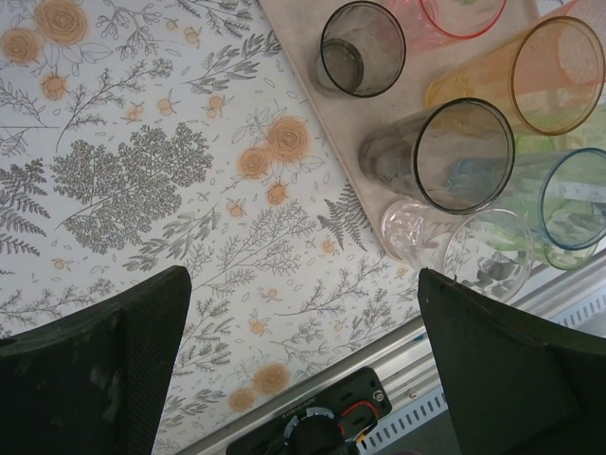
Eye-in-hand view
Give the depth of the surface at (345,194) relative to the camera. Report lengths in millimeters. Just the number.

401

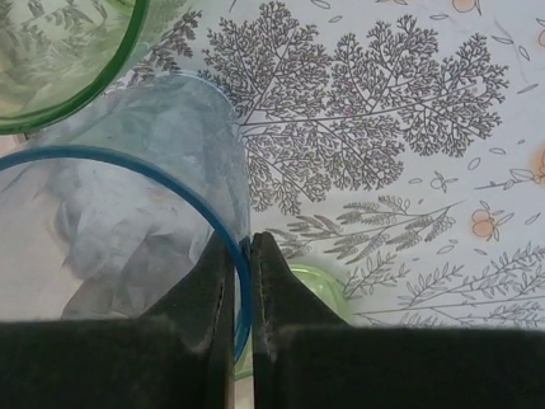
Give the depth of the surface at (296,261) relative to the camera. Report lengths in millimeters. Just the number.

283

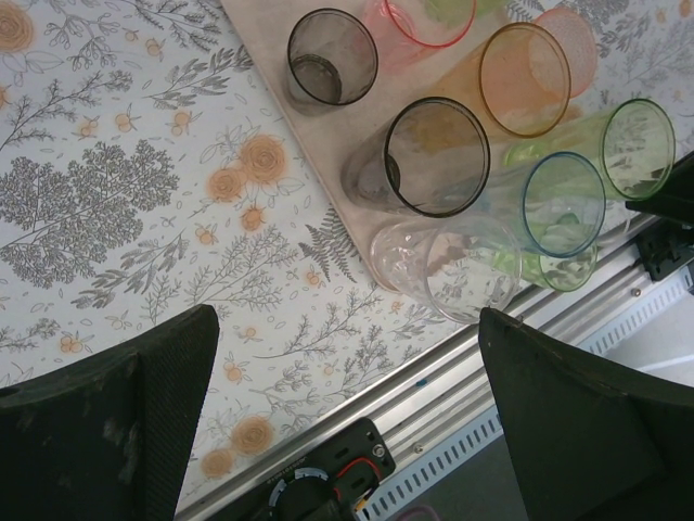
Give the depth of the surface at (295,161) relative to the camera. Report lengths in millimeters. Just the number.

407

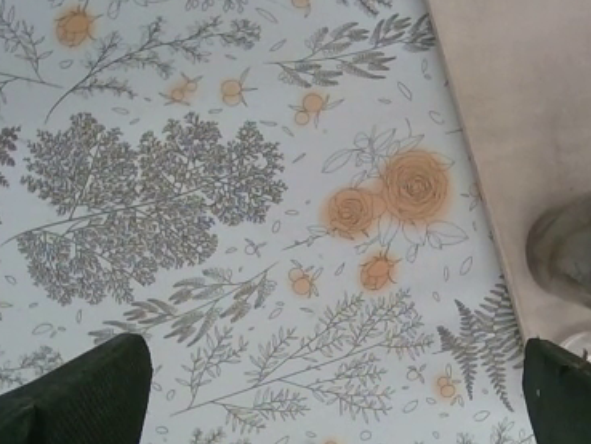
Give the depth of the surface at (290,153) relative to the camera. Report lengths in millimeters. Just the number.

372

